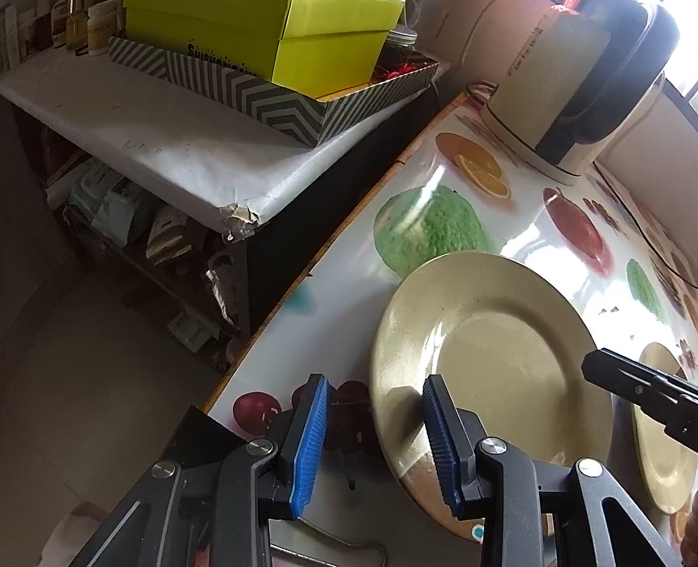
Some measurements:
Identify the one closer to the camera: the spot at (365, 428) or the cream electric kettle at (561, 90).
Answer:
spot at (365, 428)
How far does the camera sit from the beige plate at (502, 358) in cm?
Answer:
14.7
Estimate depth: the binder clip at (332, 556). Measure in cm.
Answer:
9.3
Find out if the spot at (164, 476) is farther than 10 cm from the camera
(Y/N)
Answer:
N
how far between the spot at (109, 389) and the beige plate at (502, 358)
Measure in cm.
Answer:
85.8
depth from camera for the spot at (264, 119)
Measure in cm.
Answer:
21.1
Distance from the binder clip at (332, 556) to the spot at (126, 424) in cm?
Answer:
76.8
